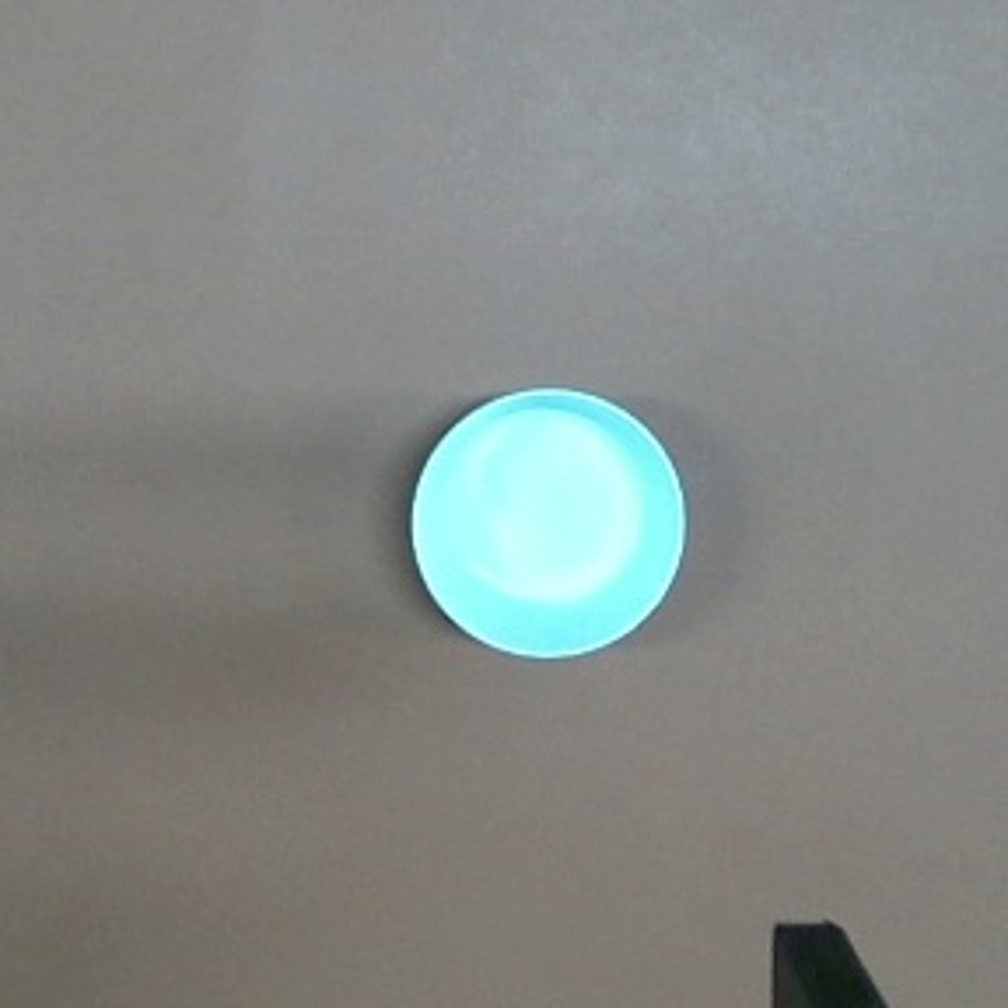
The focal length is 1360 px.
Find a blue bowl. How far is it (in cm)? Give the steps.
Position in the image: (551, 519)
Edge pixels: (414, 523), (684, 523)
Apparent size = 684 - 414 = 270 px
Real size ≈ 12.2 cm
Depth = focal length × real size / apparent size = 1360 × 12.2 / 270 = 61.5 cm
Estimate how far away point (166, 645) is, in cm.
65.3
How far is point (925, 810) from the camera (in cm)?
65.9
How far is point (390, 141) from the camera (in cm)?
61.1
